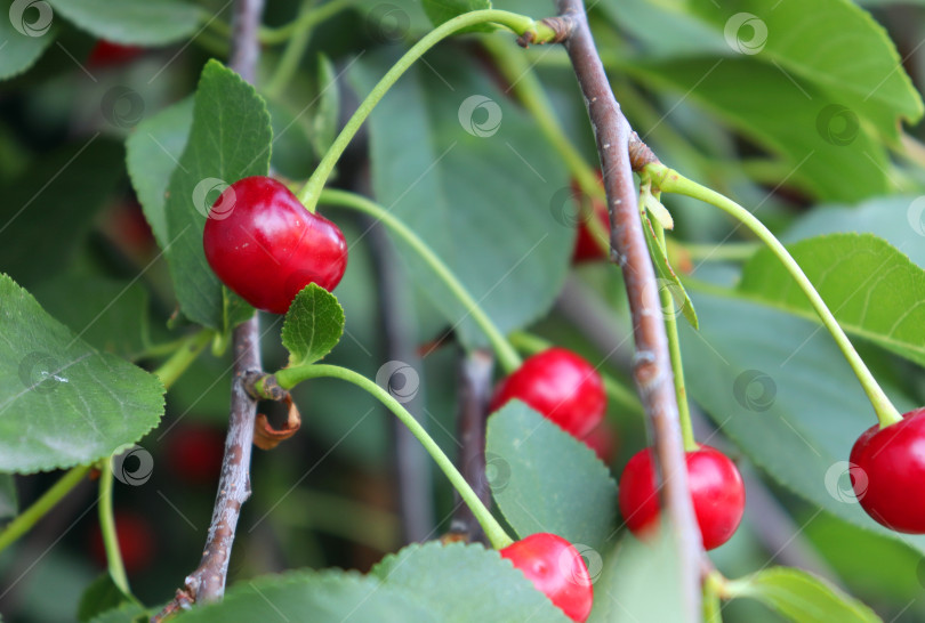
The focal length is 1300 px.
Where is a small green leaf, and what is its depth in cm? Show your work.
Location: (206, 177)
Edge pixels: (194, 321), (228, 70)
Span in pixels = √((228 - 194)² + (321 - 70)²) = 253 px
True span ≈ 3.2 cm
Depth = focal length × true span / span in pixels = 1300 × 3.2 / 253 = 16.4 cm
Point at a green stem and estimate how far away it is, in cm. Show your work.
Location: (796, 273)
Edge pixels: (659, 163), (901, 419)
Span in pixels = √((901 - 659)² + (419 - 163)²) = 352 px
True span ≈ 4.1 cm
Depth = focal length × true span / span in pixels = 1300 × 4.1 / 352 = 15.1 cm
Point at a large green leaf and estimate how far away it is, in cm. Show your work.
Location: (469, 188)
Edge pixels: (387, 56), (533, 318)
Span in pixels = √((533 - 387)² + (318 - 56)²) = 300 px
True span ≈ 5.4 cm
Depth = focal length × true span / span in pixels = 1300 × 5.4 / 300 = 23.4 cm
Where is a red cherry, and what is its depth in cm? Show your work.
Location: (271, 244)
Edge pixels: (209, 210), (339, 282)
Span in pixels = √((339 - 209)² + (282 - 210)²) = 149 px
True span ≈ 1.8 cm
Depth = focal length × true span / span in pixels = 1300 × 1.8 / 149 = 15.7 cm
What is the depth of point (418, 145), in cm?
23.6
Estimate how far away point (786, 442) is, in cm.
19.8
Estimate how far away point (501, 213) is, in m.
0.23
